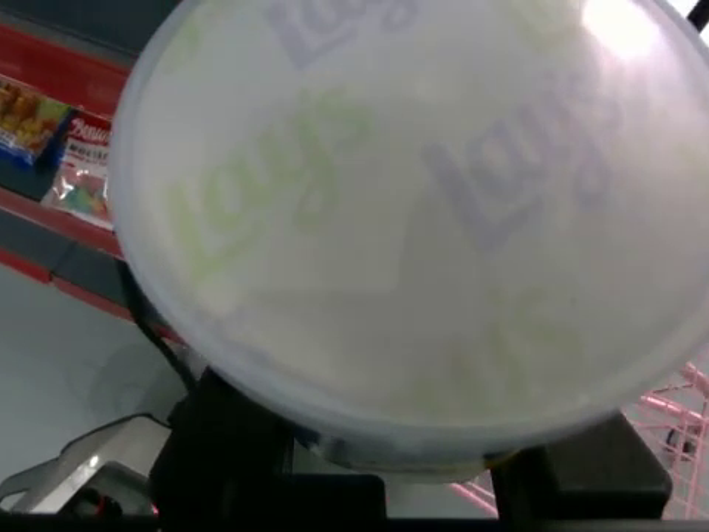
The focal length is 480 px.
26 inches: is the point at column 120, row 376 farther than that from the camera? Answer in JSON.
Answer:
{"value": true}
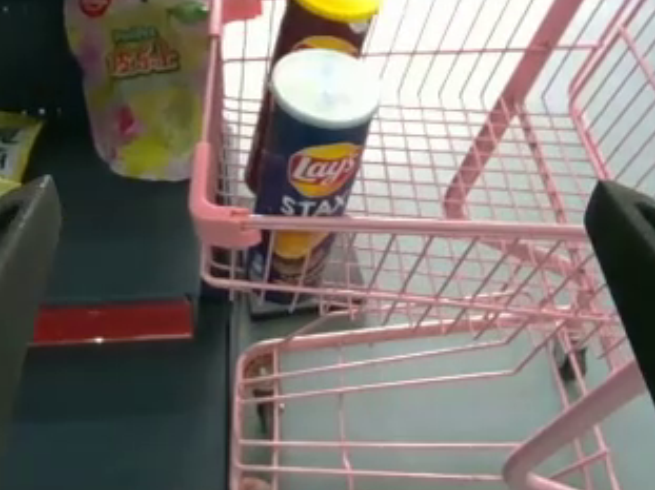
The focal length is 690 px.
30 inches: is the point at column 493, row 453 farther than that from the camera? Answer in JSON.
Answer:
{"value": true}
